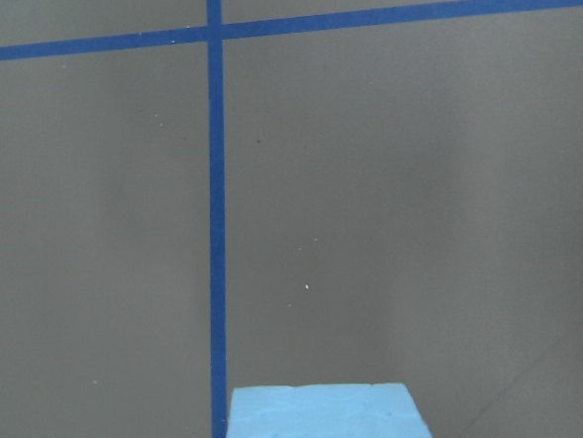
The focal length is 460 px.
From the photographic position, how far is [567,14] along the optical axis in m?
0.264

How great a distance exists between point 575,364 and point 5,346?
1.193ft

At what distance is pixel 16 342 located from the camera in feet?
1.031

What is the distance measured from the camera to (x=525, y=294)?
0.266 m

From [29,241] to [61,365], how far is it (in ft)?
0.288

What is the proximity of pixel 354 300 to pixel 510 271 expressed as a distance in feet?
0.300

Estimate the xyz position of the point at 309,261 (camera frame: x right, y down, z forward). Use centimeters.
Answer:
(1.1, 2.6, 28.5)

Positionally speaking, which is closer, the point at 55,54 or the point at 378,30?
the point at 378,30

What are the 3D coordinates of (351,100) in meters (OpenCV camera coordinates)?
(0.037, -0.073, 0.282)

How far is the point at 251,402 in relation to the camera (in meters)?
0.164

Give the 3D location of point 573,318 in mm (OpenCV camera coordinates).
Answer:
(160, 56, 262)

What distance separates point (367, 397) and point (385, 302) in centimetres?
11.5

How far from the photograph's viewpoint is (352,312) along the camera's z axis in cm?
28.1

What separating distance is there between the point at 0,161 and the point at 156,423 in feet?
0.694

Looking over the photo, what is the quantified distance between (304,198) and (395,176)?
0.187 ft

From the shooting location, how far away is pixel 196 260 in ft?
0.972

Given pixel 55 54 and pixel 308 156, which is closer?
pixel 308 156

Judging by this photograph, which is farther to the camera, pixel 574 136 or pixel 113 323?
pixel 113 323

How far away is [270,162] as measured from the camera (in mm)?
290

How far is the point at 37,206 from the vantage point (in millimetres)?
314

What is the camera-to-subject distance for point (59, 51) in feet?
1.028
